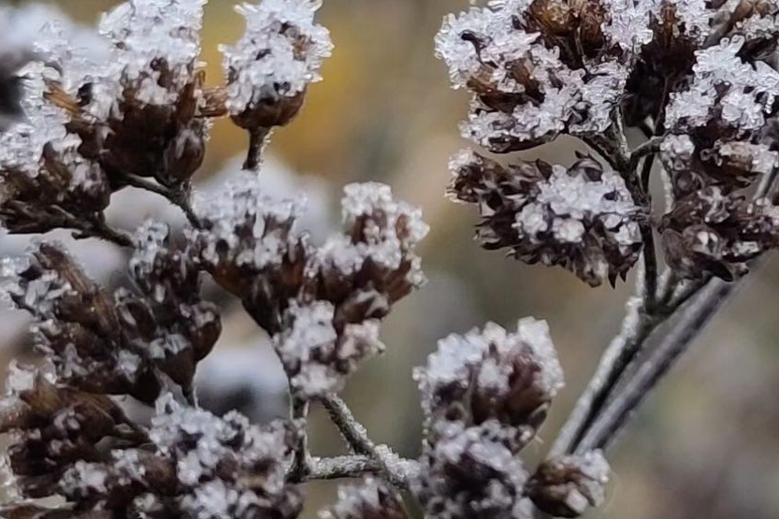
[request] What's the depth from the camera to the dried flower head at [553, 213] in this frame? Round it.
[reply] 0.07 meters.
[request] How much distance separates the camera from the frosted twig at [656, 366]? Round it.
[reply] 0.08 meters.
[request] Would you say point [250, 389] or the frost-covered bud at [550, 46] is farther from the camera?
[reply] Point [250, 389].
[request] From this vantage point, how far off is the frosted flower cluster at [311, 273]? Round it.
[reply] 0.07 meters.
